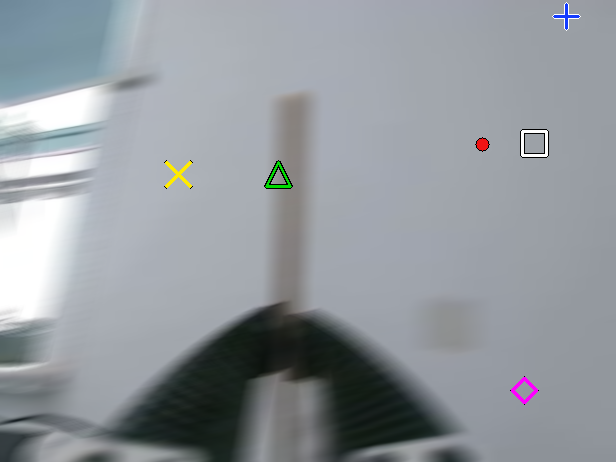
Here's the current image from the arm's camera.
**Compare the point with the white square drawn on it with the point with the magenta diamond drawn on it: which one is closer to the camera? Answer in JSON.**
{"result": "point with the magenta diamond drawn on it"}

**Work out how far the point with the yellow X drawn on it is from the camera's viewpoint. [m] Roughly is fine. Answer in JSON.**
{"result_m": 0.75}

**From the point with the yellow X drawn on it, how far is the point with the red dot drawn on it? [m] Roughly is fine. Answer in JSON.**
{"result_m": 0.49}

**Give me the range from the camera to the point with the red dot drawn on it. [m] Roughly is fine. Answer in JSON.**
{"result_m": 0.59}

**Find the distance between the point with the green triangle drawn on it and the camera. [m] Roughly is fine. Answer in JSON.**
{"result_m": 0.68}

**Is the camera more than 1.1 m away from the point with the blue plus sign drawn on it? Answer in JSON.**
{"result": false}

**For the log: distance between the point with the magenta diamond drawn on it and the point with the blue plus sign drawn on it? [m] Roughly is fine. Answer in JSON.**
{"result_m": 0.50}

